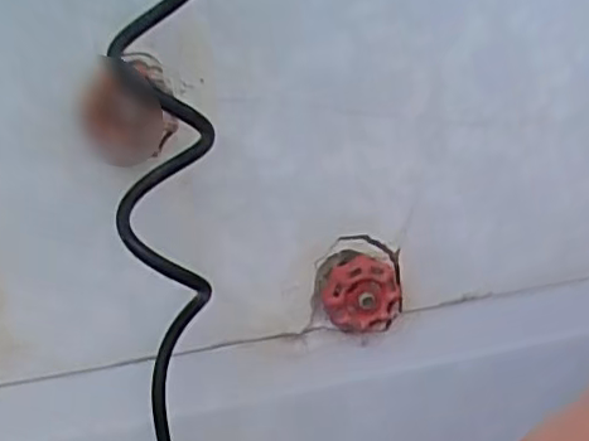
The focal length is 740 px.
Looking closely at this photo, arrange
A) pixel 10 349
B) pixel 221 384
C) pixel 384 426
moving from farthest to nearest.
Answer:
pixel 384 426
pixel 221 384
pixel 10 349

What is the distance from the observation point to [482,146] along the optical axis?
1.548 ft

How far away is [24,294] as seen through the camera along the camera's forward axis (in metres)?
0.41

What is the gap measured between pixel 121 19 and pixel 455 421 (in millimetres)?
346

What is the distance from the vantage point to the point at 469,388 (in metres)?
0.52

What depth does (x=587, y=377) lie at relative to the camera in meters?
0.55

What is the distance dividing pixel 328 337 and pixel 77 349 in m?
0.16

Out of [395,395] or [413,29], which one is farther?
[395,395]

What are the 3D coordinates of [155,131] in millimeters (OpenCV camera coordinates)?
(-73, -47, 389)

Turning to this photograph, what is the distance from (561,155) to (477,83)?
8.2 centimetres

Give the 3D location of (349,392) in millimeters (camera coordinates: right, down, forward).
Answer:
(36, 113, 487)

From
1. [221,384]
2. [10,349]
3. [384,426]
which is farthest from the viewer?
[384,426]

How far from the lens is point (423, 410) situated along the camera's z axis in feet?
1.68

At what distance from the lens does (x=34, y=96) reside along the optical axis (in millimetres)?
389

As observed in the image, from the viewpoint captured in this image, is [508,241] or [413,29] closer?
[413,29]

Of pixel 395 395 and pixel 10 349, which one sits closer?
pixel 10 349

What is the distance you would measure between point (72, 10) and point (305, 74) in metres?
0.13

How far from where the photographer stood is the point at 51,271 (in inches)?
15.83

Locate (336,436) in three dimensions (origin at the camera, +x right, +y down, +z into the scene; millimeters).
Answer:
(28, 144, 493)

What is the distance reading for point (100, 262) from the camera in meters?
0.40

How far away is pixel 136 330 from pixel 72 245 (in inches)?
2.52

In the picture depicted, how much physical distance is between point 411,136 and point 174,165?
0.498ft

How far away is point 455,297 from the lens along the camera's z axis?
1.641 ft
